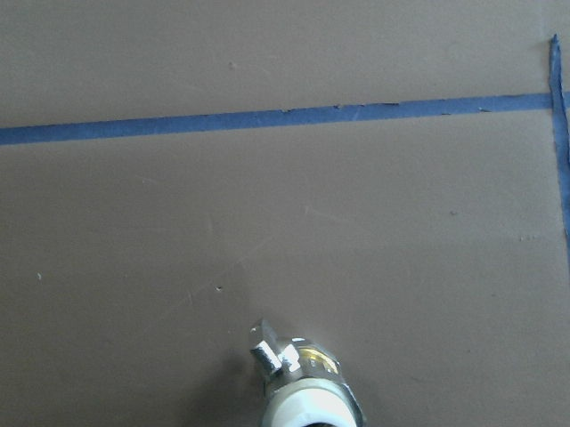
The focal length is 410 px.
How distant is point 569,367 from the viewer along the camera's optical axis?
9.73 inches

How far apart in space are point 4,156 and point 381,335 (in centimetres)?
24.1

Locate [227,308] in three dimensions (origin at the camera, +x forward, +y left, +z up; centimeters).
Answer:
(23.9, 3.3, -5.3)

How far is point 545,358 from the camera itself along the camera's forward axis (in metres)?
0.247

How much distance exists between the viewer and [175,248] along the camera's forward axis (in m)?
0.239

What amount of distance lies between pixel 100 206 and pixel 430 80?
209 mm

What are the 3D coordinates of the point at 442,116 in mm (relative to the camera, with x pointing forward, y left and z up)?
(249, -94, 60)

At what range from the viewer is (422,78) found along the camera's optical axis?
0.250 meters

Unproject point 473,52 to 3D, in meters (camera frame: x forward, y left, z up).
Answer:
(0.252, -0.114, 0.100)

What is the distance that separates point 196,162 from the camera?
24.1cm

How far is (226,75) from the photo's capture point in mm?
244

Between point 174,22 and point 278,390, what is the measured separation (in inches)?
8.27

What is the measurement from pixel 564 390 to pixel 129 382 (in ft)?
0.839

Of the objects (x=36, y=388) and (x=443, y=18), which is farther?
(x=443, y=18)

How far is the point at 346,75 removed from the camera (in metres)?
0.248

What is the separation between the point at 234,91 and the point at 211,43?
32 mm

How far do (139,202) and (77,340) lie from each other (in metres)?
0.085

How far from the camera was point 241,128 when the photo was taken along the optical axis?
0.243m

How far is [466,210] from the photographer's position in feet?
0.813
